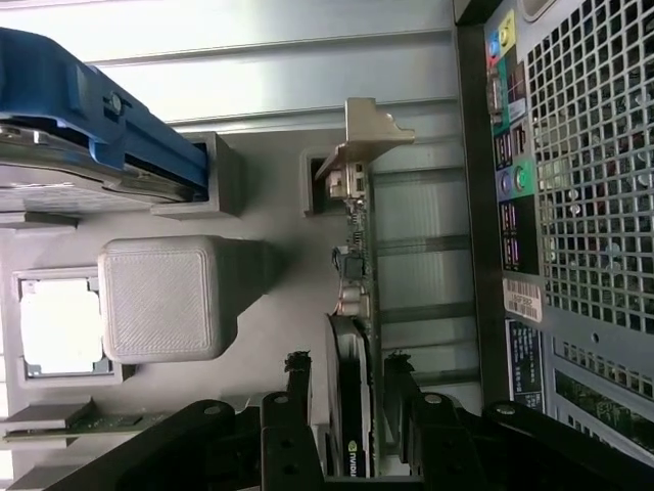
depth check: the surface at [90, 18] vs the silver bracket near [364, 142], which is farther -> Between the silver bracket near [364, 142] and the surface at [90, 18], the one that lies farther from the camera is the surface at [90, 18].
Please report the distance between the lens and the surface at [607, 467]. No need to be exact. -> Measured from the camera, the surface at [607, 467] is 75 millimeters away.
What's the camera depth reading for the surface at [530, 270]? No need to be exact. -> The range from the camera to the surface at [530, 270] is 189 millimeters.
How far back from the lens is the surface at [527, 79]? No need to be exact. -> Looking through the camera, the surface at [527, 79] is about 177 millimeters away.
Depth estimate for the surface at [162, 199], please. No need to be exact. -> Measured from the camera, the surface at [162, 199] is 183 millimeters away.
How far does the camera sit from the surface at [239, 89]? No need to be exact. -> The surface at [239, 89] appears at a camera distance of 233 millimeters.
